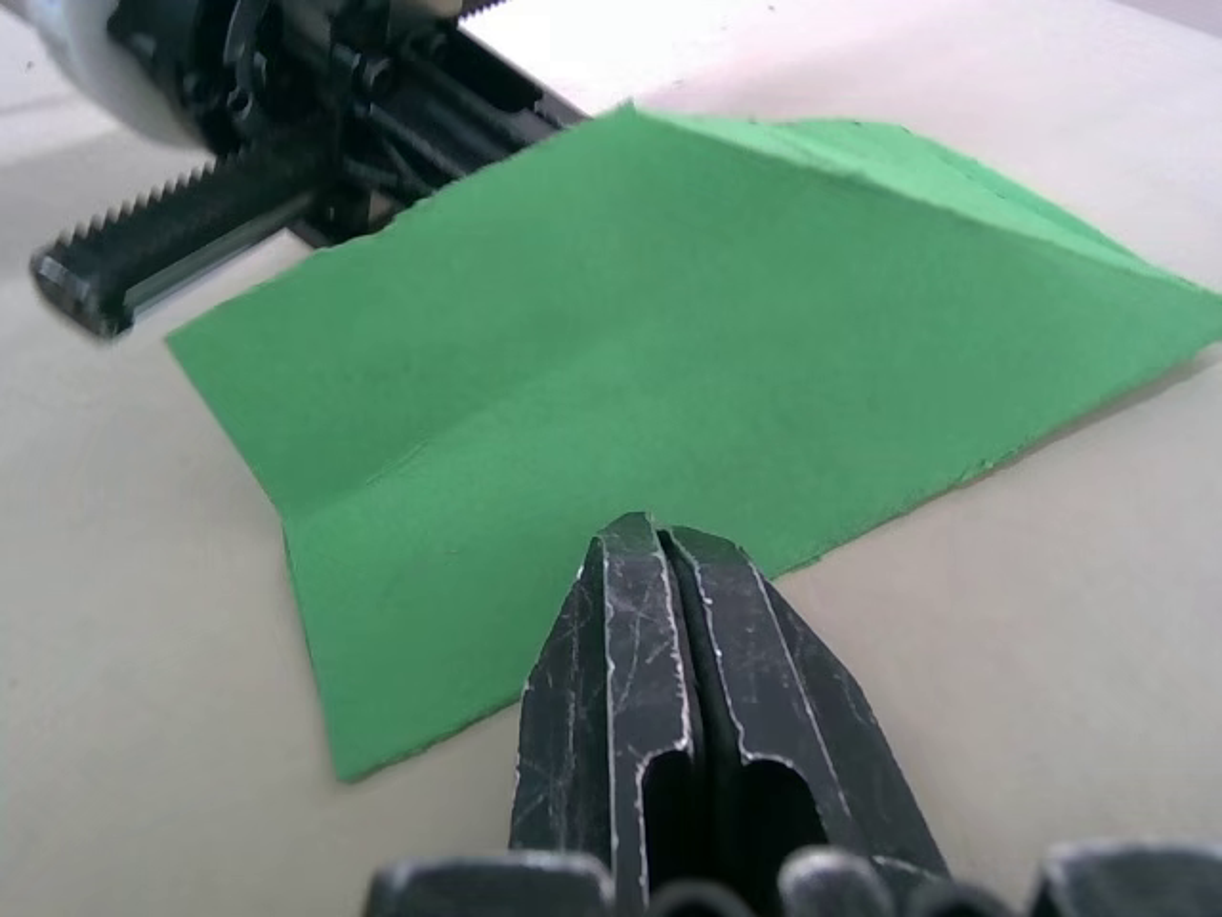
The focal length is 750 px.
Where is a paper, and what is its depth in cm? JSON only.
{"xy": [760, 335], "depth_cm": 11.9}
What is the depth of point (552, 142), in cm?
12.4
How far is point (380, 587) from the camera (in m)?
0.111
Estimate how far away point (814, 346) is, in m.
0.117
